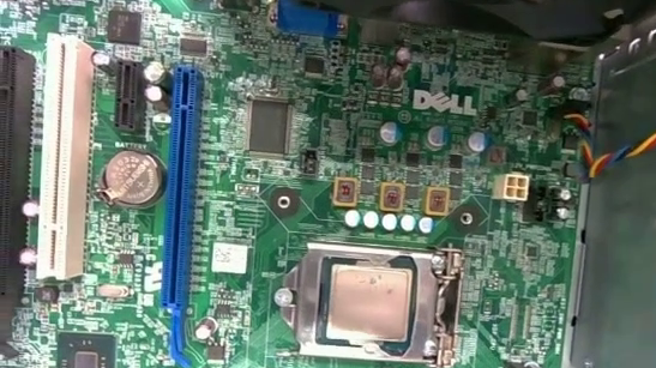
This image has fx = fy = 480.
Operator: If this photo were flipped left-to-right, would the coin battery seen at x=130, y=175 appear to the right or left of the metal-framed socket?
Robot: Right
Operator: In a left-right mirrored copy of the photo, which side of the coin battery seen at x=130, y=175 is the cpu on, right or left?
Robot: Left
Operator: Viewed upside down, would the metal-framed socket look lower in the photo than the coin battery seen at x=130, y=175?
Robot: No
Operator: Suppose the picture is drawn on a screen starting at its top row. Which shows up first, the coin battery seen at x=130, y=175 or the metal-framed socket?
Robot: The coin battery
